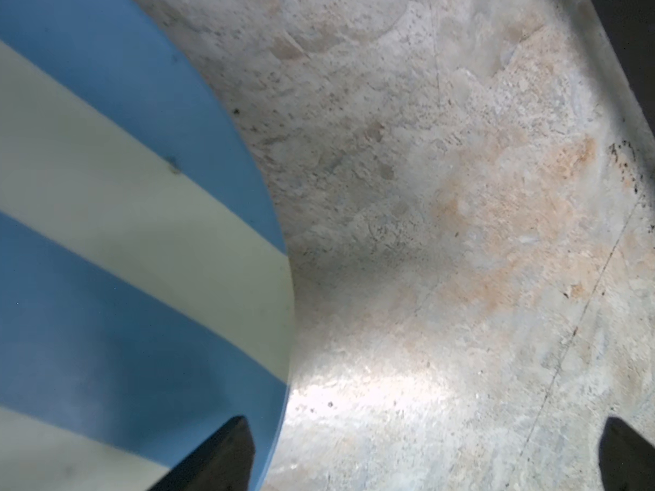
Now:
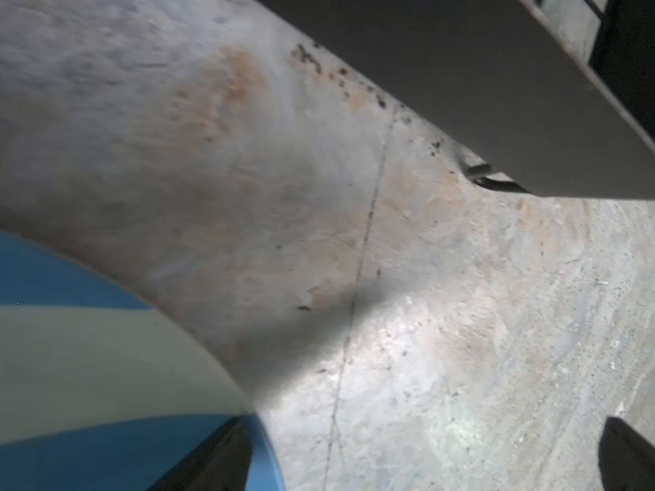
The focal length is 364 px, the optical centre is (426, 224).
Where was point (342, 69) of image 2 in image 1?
[625, 163]
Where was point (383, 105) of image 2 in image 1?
[636, 191]
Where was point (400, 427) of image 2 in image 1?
[580, 411]
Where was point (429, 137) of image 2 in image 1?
[650, 220]
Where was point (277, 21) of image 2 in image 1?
[608, 127]
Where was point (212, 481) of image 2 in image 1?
on the gripper
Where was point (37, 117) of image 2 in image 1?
[519, 141]
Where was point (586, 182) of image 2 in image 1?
out of view
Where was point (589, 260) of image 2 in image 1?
out of view
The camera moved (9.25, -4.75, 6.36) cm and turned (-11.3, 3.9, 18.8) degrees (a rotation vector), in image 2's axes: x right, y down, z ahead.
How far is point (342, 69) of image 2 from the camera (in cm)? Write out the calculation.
Same point in image 1: (625, 163)
Lens distortion: small, but non-square pixels can throw off triangulation
Depth ≈ 11.0 cm
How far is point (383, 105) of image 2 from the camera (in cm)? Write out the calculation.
Same point in image 1: (636, 191)
Lens distortion: small, but non-square pixels can throw off triangulation
Depth ≈ 11.9 cm
